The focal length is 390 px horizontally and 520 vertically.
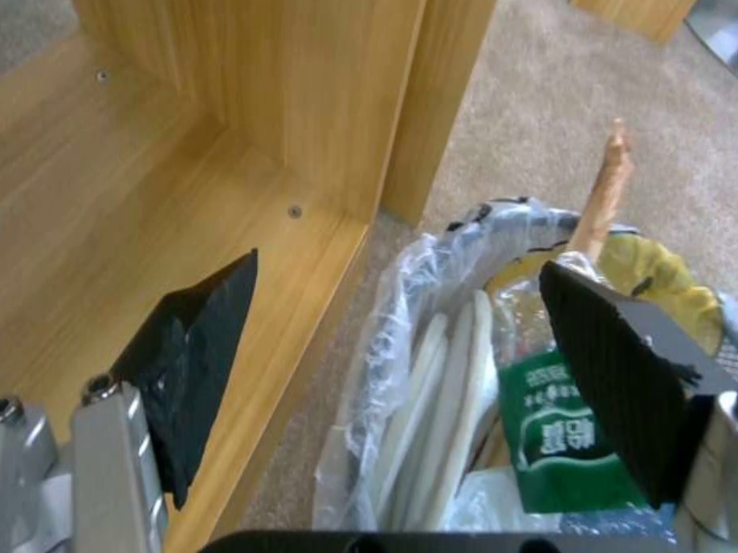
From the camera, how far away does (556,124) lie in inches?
29.12

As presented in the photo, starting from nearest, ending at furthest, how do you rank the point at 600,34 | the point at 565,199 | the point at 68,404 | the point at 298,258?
the point at 68,404 → the point at 298,258 → the point at 565,199 → the point at 600,34

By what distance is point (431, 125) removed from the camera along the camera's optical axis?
0.441 meters

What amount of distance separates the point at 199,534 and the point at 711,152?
3.261ft

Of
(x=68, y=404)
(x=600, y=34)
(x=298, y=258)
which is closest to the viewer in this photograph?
(x=68, y=404)

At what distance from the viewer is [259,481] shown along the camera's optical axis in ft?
1.211

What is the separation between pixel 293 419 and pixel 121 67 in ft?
1.168

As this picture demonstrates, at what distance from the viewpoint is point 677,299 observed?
0.212 meters

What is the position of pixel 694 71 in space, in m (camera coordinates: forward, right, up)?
(0.893, 0.750, 0.356)

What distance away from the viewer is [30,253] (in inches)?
13.28

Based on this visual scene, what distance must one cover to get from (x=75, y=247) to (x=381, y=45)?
0.973ft

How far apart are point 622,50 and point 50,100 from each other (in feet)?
3.502

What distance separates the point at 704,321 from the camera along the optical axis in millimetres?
210

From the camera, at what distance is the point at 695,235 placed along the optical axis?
0.659m

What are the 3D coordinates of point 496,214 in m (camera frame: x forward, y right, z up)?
(0.204, 0.067, 0.024)

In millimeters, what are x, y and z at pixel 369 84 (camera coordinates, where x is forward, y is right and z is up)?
(320, 1, 118)

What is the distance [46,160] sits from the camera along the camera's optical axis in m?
0.380

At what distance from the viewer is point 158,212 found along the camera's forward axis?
0.373 m

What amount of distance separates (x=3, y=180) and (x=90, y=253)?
0.113 metres

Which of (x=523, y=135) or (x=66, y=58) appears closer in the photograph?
(x=66, y=58)

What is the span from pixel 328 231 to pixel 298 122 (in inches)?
3.36

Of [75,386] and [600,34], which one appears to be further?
[600,34]

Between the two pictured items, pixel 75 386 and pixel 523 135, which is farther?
pixel 523 135
